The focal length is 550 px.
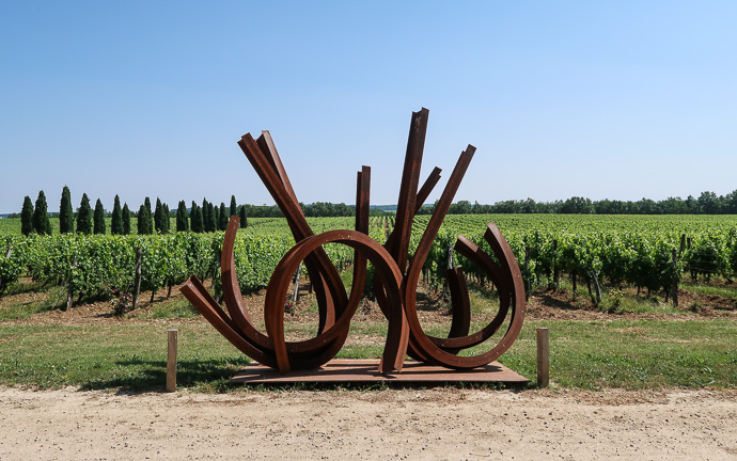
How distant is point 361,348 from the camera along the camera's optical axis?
985cm

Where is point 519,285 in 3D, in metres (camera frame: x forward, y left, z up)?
(8.00, -2.20, -0.80)

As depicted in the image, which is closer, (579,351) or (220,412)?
(220,412)

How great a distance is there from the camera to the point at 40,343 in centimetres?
1072

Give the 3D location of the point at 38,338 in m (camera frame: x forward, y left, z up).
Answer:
(11.23, 6.74, -2.22)

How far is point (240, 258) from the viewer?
18.2 m

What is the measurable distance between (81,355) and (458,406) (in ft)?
21.1

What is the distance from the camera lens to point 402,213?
7.86 metres

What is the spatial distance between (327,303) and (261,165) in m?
2.20

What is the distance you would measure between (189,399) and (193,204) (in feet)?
180

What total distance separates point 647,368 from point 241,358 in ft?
20.7

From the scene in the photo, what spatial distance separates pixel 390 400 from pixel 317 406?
35.2 inches

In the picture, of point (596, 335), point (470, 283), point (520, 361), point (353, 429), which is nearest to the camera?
point (353, 429)

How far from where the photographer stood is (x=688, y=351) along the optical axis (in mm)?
9586

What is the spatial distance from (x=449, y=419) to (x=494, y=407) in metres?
0.75

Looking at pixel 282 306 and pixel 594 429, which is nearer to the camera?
pixel 594 429

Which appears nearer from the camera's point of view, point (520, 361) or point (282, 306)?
point (282, 306)

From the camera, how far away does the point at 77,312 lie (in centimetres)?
1529

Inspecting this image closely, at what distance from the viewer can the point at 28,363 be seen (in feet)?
28.0

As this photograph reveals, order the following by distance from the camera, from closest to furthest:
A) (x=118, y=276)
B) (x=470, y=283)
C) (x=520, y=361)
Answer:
(x=520, y=361) < (x=118, y=276) < (x=470, y=283)

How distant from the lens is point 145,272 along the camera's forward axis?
54.7 feet

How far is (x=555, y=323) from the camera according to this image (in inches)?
520

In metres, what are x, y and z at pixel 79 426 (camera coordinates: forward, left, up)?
(5.80, 3.05, -2.07)
